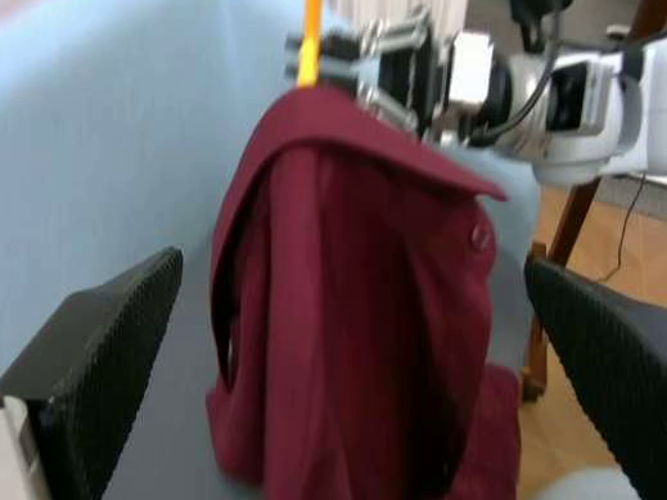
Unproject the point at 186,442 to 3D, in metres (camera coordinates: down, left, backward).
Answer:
(0.209, 0.213, -0.587)

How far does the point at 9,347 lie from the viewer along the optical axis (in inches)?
20.56

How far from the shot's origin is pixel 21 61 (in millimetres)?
500

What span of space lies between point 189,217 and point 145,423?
0.298m

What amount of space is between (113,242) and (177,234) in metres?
0.133

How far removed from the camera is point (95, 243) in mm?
613

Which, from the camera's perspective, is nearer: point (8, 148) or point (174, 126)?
point (8, 148)

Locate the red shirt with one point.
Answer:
(356, 341)

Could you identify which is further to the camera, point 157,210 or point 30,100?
point 157,210

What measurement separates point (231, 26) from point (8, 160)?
42.6cm

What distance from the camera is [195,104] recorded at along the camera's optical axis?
747 millimetres

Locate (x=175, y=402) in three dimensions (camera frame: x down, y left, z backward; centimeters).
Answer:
(17.5, 24.2, -62.0)

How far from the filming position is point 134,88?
2.069ft

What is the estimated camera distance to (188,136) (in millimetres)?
744

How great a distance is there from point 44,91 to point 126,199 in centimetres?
16.6

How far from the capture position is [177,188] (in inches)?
29.17

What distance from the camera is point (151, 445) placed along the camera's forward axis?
1.913 ft
